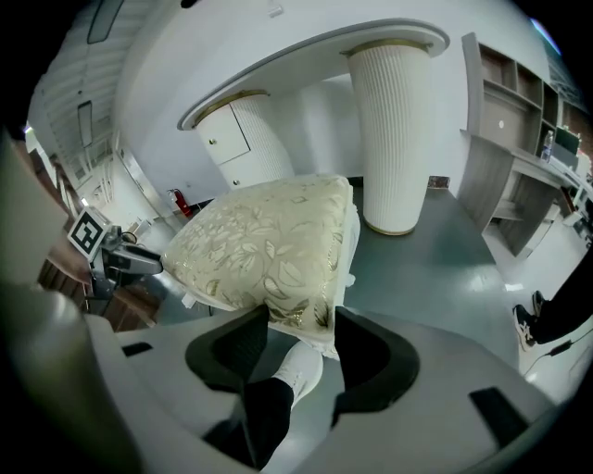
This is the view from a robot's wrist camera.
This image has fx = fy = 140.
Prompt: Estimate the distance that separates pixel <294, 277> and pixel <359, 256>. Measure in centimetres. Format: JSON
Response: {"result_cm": 49.6}

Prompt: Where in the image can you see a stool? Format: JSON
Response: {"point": [270, 245]}

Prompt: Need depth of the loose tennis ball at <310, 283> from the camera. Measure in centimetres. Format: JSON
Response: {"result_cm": null}

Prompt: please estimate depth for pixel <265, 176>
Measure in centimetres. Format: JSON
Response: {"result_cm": 63.2}

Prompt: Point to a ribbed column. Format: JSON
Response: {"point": [398, 140]}

